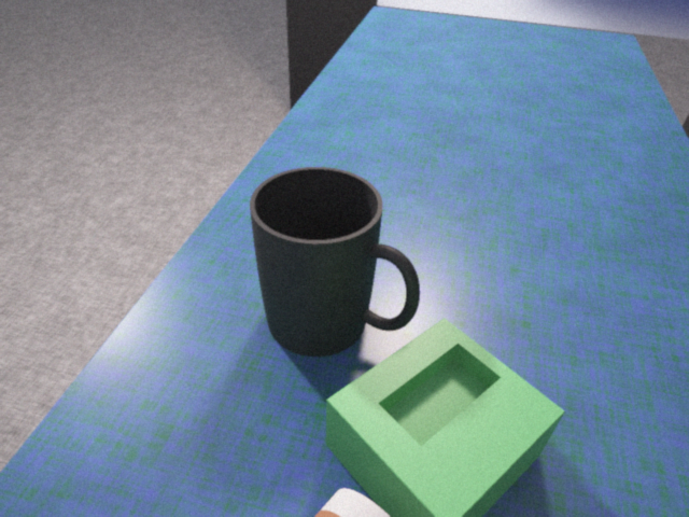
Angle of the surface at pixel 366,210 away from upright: 0 deg
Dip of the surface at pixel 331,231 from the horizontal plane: 88 deg
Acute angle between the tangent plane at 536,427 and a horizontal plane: 0 deg
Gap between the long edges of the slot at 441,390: 4 cm
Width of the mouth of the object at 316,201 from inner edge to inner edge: 9 cm
